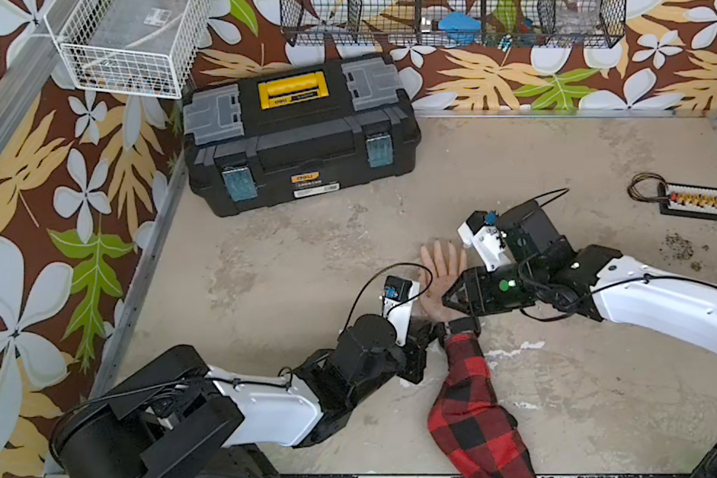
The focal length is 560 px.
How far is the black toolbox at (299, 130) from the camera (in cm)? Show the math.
Endpoints: (286, 67), (312, 193)
Physical size ≈ 24.4 cm
Apparent size = √((312 - 286)² + (193 - 67)²) = 129 px
Distance from the camera = focal length × physical size / apparent size = 560 × 24.4 / 129 = 105.9 cm
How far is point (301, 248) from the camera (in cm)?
102.5
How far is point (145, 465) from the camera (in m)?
0.433
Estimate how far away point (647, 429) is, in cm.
82.9
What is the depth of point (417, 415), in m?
0.836
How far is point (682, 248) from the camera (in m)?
1.026
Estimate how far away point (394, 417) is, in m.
0.840
